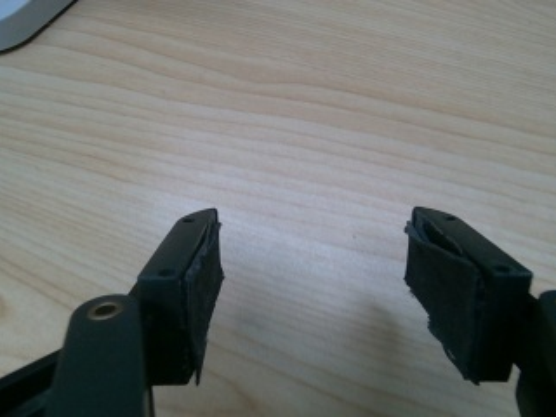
point <403, 242> range from camera = 13 centimeters.
depth to point <430, 357> = 11 centimeters.
point <153, 176> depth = 14 centimeters.
lens-to-point <534, 221> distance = 13 centimeters.
point <125, 218> range from camera = 13 centimeters.
estimated depth of point <51, 226> = 13 centimeters.
